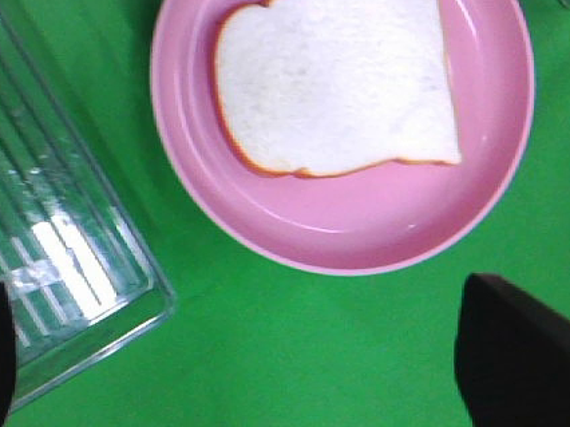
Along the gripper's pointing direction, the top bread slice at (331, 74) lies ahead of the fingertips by 242 millimetres.
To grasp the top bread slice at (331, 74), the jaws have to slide right.
